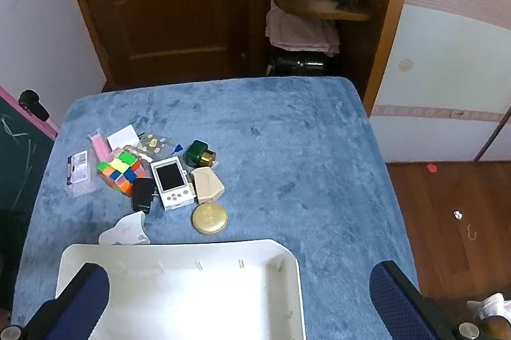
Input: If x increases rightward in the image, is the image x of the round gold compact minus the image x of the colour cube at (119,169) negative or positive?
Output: Positive.
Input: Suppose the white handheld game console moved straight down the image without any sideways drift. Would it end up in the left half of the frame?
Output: Yes.
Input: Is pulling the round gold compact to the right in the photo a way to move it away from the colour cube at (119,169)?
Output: Yes.
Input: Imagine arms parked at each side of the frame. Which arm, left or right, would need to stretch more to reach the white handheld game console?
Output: Right.
